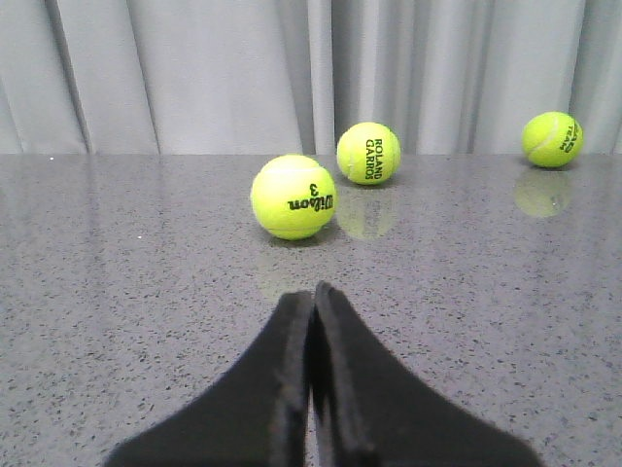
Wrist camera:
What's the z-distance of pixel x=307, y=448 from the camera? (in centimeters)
20.5 cm
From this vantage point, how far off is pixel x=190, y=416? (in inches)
2.6 in
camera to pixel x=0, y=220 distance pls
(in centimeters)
44.4 cm
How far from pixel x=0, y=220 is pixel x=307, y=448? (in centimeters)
38.4 cm
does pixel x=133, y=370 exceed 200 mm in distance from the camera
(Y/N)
Y
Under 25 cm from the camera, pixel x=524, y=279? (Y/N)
N
